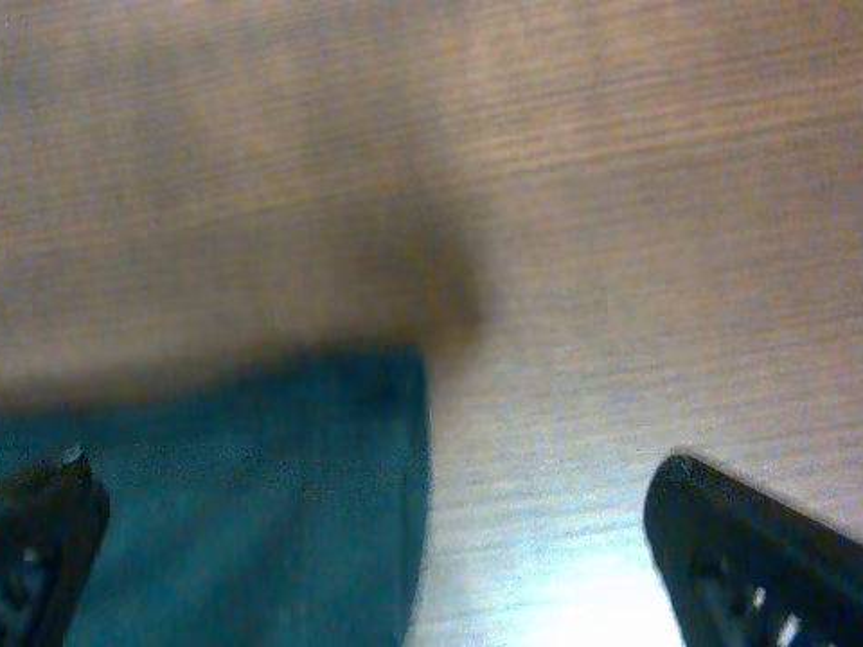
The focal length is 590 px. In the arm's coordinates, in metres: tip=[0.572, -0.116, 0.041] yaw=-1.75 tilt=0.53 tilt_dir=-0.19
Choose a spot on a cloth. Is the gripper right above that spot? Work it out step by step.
Cloth: at (263, 475)
Going straight down, the gripper lands at: (370, 487)
Offset right in the picture ≈ -0.026 m
Offset up in the picture ≈ 0.002 m
Picture right, in the arm's axes = (cos(yaw), sin(yaw)) = (cos(-1.75), sin(-1.75)) = (-0.178, -0.984)
Picture up, in the arm's axes = (-sin(yaw), cos(yaw)) = (0.984, -0.178)
Move = offset right · picture right + offset up · picture up = -0.026 · (-0.178, -0.984) + 0.002 · (0.984, -0.178) = (0.007, 0.025) m
Goal = tip + move = (0.572, -0.116) + (0.007, 0.025) = (0.579, -0.091) m
Length of the move = √(0.007² + 0.025²) = 0.026 m
Lined up (within 0.02 m)? 0.026 ≥ 0.02, so no
